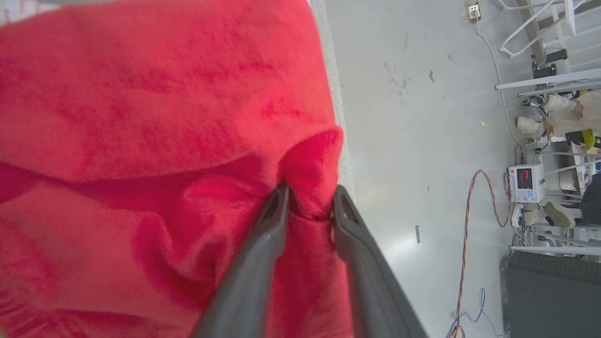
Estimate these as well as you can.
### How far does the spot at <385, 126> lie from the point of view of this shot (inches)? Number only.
32.0

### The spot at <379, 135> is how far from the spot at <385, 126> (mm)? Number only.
38

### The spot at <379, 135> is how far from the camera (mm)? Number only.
816

